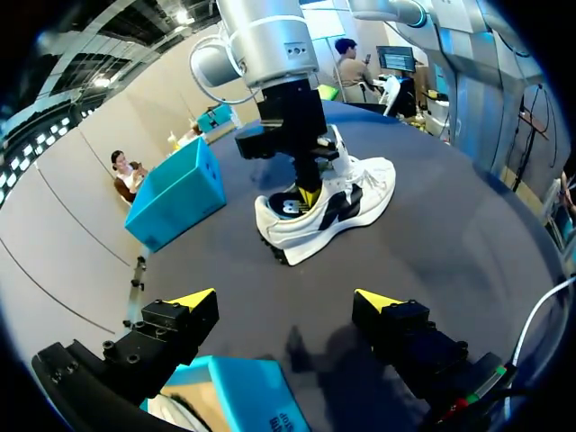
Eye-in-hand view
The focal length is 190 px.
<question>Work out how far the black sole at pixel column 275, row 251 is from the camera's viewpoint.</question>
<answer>About 32.7 cm.</answer>
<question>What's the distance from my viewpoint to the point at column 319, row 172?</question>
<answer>27.0 cm, roughly.</answer>
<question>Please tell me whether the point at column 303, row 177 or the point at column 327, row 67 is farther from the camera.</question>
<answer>The point at column 327, row 67, by depth.</answer>
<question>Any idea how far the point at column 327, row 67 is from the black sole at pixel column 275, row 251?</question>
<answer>roughly 240.4 cm</answer>
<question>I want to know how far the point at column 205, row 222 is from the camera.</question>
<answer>It's about 49.7 cm away.</answer>
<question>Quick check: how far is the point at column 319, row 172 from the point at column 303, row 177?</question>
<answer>It's about 2.5 cm.</answer>
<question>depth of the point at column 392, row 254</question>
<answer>Its depth is about 27.0 cm.</answer>
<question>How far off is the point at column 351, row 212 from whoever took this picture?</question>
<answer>30.1 cm, roughly.</answer>
